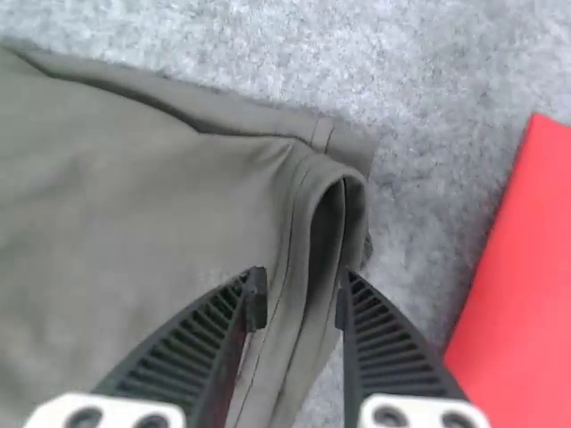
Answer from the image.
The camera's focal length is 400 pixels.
The olive shirt located at [135, 223] sits 16 cm from the camera.
The distance from the camera to point [150, 258] is 17 cm.
The image puts point [260, 203] at a depth of 17 cm.
Between point [224, 112] and point [215, 292], the one more in the foreground is point [215, 292].
Seen from the camera, point [332, 20] lies at a depth of 18 cm.
Looking through the camera, point [360, 210] is about 16 cm away.
Point [553, 246] has a depth from the camera of 17 cm.
